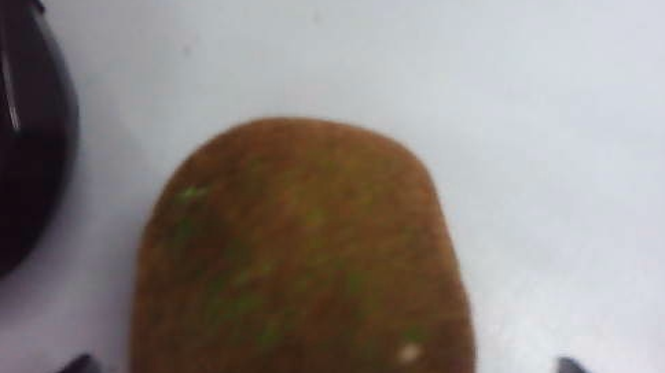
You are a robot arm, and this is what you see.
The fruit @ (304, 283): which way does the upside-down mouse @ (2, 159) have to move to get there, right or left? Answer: right
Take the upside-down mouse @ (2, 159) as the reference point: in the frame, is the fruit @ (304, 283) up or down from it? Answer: down
